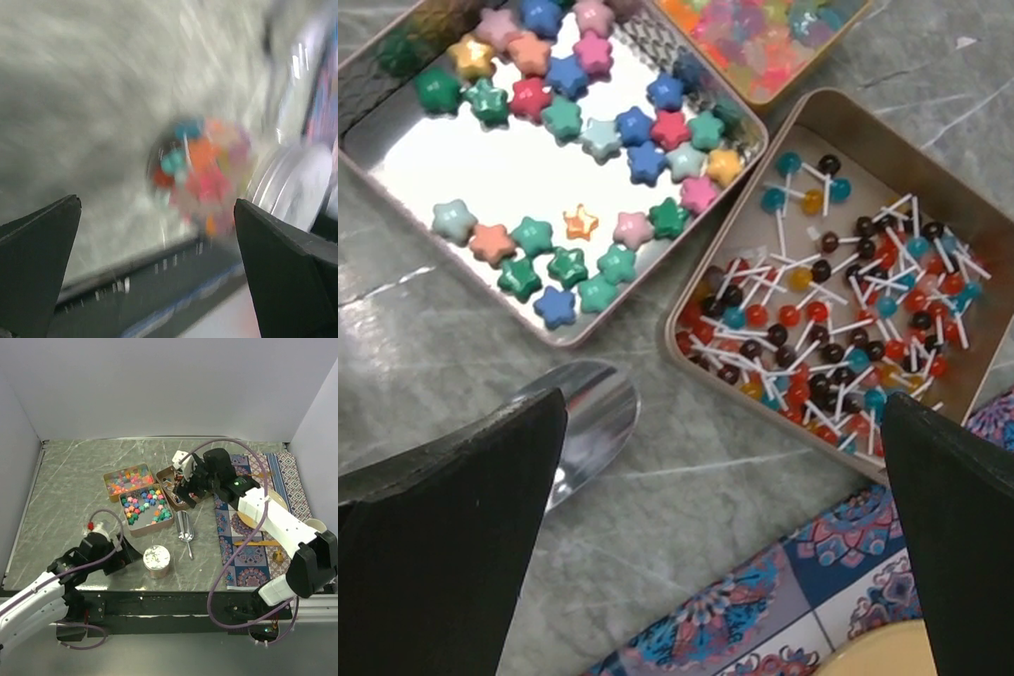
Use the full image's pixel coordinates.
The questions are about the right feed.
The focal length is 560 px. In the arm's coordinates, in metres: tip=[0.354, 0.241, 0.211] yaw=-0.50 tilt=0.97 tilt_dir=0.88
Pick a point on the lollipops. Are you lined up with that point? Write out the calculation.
Lollipops: at (841, 303)
Spot straight below the gripper: (649, 387)
Error right in the picture: about 0.124 m
Error up in the picture: about 0.054 m
Picture right, in the arm's axes = (cos(yaw), sin(yaw)) = (cos(-0.50), sin(-0.50)) = (0.878, -0.479)
Picture up, in the arm's axes = (-sin(yaw), cos(yaw)) = (0.479, 0.878)
Move = error right * picture right + error up * picture up = 0.124 * (0.878, -0.479) + 0.054 * (0.479, 0.878) = (0.135, -0.012) m
Goal = tip + move = (0.354, 0.241) + (0.135, -0.012) = (0.489, 0.229) m
Length of the move = sqrt(0.135^2 + (-0.012)^2) = 0.136 m
Lined up (within 0.02 m)? 0.136 >= 0.02, so no
